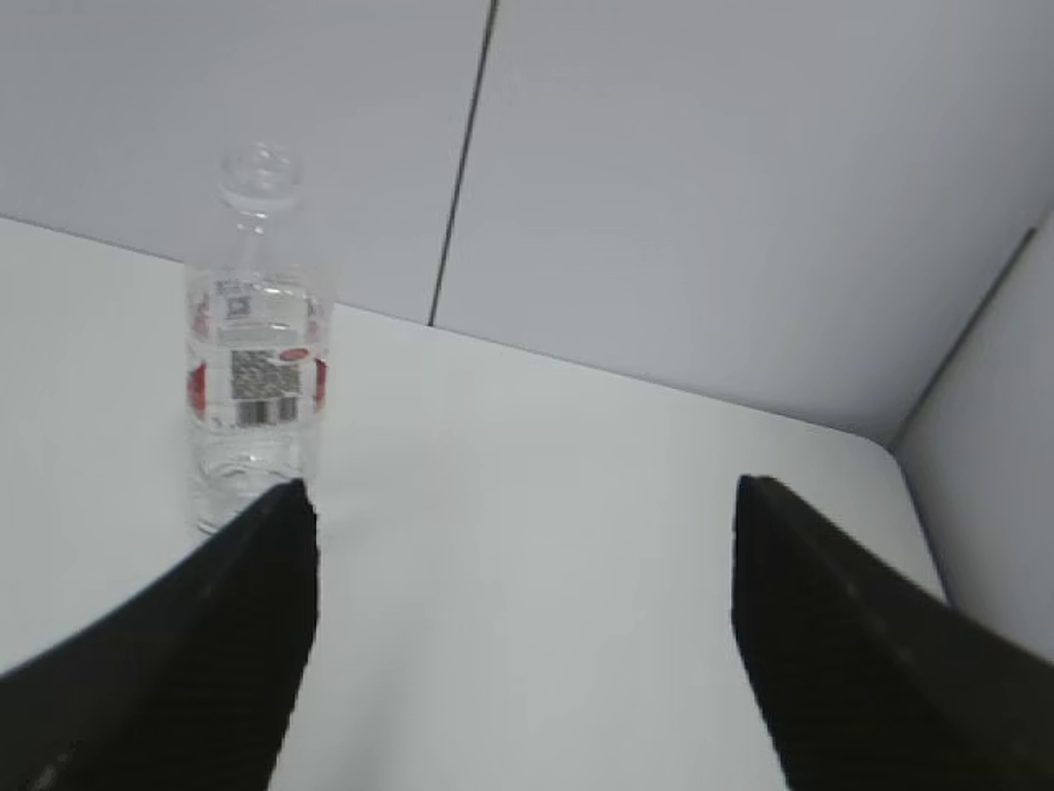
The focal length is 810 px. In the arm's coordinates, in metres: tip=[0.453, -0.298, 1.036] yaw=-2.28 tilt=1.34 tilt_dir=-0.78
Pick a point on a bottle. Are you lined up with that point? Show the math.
Bottle: pixel (256, 353)
Spot straight below the gripper: below the picture
Error right in the picture ≈ -0.070 m
Error up in the picture ≈ 0.193 m
Picture right, in the arm's axes = (cos(yaw), sin(yaw)) = (cos(-2.28), sin(-2.28)) = (-0.651, -0.759)
Picture up, in the arm's axes = (-sin(yaw), cos(yaw)) = (0.759, -0.651)
Move = error right * picture right + error up * picture up = -0.070 * (-0.651, -0.759) + 0.193 * (0.759, -0.651) = (0.192, -0.073) m
Goal = tip + move = (0.453, -0.298) + (0.192, -0.073) = (0.645, -0.371) m
Distance to move = sqrt(0.192^2 + (-0.073)^2) = 0.205 m
Lined up (within 0.02 m)? 0.205 >= 0.02, so no
